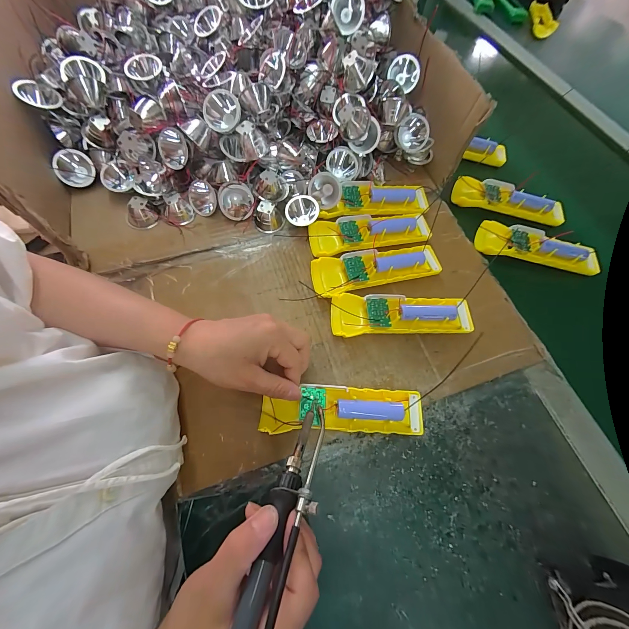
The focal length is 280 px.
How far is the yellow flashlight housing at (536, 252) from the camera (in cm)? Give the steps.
Endpoints: (474, 235), (598, 261)
Real span: about 17.3 cm
Apparent span = sqrt((598 - 474)^2 + (261 - 235)^2) = 127 px
Distance from the camera = focal length * real span / apparent span = 280 * 17.3 / 127 = 38.1 cm
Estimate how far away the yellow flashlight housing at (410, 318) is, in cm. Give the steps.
Endpoints: (329, 315), (471, 315)
Real span: about 15.8 cm
Apparent span = 471 - 329 = 142 px
Distance from the camera = focal length * real span / apparent span = 280 * 15.8 / 142 = 31.2 cm
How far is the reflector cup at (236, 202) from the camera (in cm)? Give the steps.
Endpoints: (236, 182), (236, 221)
Real span: about 5.4 cm
Apparent span = 221 - 182 = 39 px
Distance from the camera = focal length * real span / apparent span = 280 * 5.4 / 39 = 38.8 cm
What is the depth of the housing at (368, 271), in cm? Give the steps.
Endpoints: (311, 283), (436, 255)
Real span: about 15.8 cm
Apparent span = sqrt((436 - 311)^2 + (283 - 255)^2) = 128 px
Distance from the camera = focal length * real span / apparent span = 280 * 15.8 / 128 = 34.6 cm
